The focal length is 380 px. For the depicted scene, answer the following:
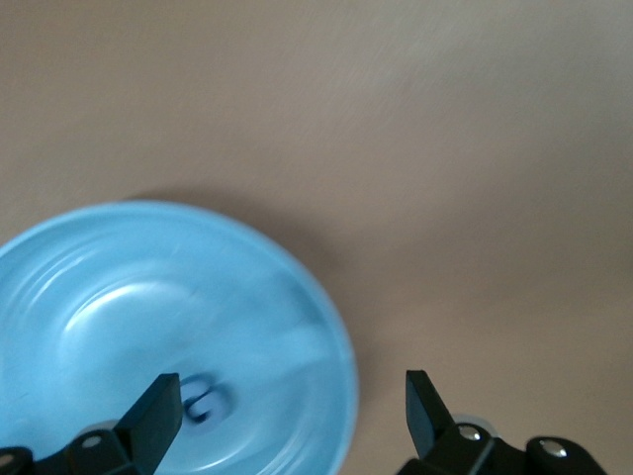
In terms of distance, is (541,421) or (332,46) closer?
(332,46)

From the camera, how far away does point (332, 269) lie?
0.206 metres

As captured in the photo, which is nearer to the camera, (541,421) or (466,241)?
(466,241)

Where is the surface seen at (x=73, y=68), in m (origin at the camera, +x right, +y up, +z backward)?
(-0.116, 0.080, -0.179)

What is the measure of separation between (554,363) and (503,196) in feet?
0.354

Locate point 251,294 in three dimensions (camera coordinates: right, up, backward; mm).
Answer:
(-34, -28, -196)

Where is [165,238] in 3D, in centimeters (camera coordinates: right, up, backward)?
(-7.3, 0.0, -18.3)

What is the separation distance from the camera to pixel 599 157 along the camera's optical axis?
205 mm

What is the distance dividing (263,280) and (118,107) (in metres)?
0.110

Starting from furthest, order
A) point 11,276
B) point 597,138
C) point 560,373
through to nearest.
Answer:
point 560,373, point 597,138, point 11,276

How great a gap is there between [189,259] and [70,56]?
0.110 m

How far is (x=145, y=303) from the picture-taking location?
7.63 inches

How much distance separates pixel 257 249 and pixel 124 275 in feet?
0.225

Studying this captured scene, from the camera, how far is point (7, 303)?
18.1cm

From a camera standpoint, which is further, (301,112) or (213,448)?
(213,448)

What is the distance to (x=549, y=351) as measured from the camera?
22.5 cm

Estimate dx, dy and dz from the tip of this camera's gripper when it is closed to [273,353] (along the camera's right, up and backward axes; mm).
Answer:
(-13, -1, -39)

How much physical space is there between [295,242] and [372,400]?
0.104 metres

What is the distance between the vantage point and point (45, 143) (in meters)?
0.184

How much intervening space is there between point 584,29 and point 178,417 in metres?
0.260

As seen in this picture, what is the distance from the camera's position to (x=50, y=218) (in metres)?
0.190

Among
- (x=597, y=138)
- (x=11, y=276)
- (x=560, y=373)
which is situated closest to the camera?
(x=11, y=276)

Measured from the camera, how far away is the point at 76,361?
7.74 inches

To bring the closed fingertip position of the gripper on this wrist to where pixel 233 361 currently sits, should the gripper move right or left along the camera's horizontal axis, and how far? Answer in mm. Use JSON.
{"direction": "left", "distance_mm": 34}

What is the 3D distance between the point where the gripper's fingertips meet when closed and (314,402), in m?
0.048

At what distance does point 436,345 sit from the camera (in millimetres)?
219

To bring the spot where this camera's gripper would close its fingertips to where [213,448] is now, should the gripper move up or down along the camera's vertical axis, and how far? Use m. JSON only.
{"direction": "down", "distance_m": 0.057}
